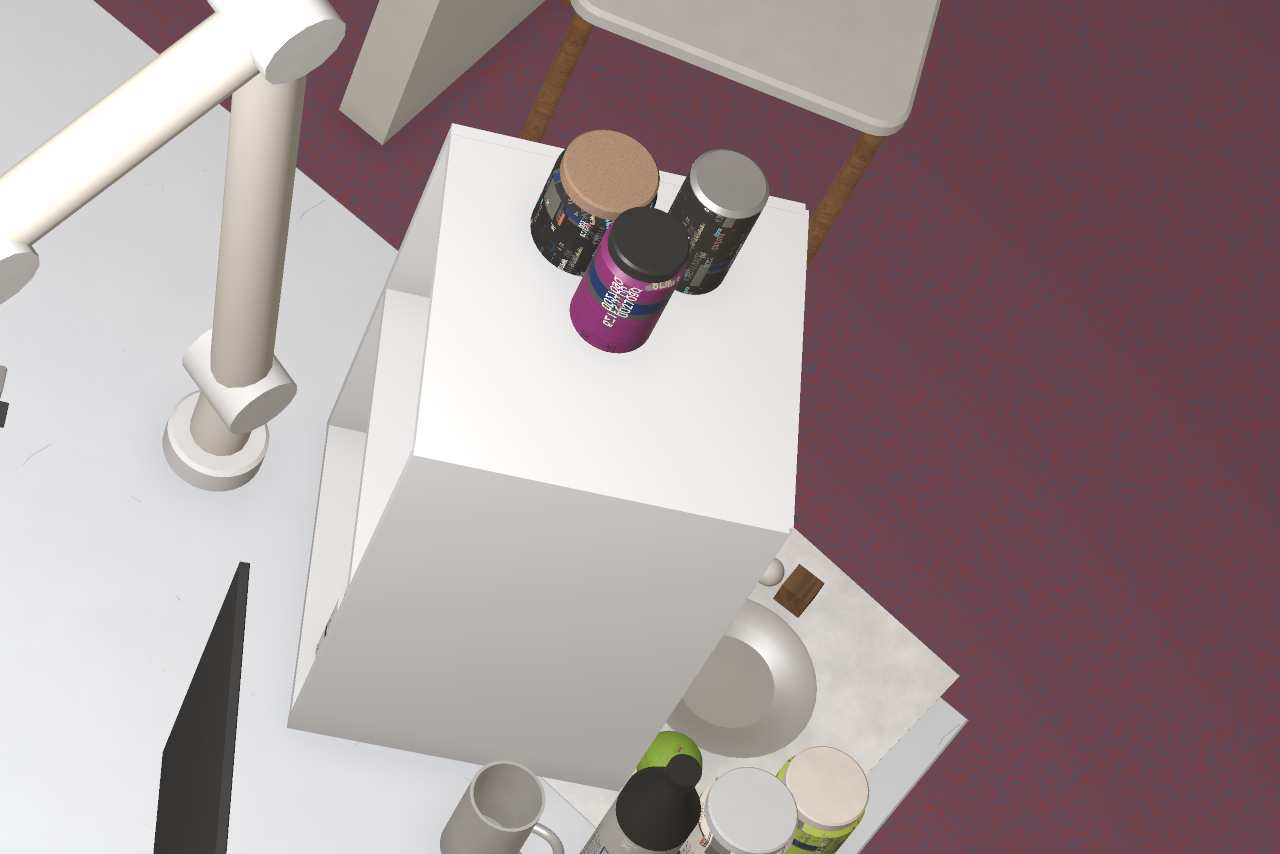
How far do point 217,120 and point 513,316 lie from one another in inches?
28.46

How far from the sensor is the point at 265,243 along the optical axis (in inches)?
115.64

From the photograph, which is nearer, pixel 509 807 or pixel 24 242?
pixel 24 242

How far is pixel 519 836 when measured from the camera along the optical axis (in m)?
3.10

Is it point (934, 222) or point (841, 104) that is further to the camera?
point (934, 222)

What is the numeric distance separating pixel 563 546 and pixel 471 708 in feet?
0.98

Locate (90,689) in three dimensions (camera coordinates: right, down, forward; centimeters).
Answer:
(-48.1, 23.0, 316.4)

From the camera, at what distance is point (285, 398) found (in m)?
3.22

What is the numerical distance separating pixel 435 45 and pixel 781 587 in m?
1.41

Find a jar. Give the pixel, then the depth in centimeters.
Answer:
(824, 798), 320.2 centimeters

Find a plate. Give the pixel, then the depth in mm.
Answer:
(750, 689), 3349 mm

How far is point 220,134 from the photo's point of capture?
3504 millimetres

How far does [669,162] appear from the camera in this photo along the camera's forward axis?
15.871 ft

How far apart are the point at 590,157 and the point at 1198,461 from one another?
6.994 feet

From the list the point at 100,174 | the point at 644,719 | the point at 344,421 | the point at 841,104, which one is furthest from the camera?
the point at 841,104

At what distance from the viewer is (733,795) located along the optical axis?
3.15 meters

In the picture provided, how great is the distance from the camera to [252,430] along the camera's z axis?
330.3cm

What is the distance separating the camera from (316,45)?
2.66 metres

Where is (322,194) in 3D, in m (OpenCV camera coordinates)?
(-0.307, -0.225, 3.502)
